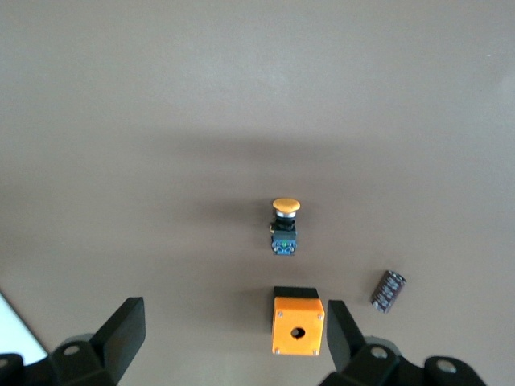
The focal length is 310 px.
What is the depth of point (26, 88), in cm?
41.5
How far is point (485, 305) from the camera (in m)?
0.519
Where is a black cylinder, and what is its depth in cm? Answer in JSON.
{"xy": [390, 290], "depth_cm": 48.4}
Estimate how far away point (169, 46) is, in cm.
40.2
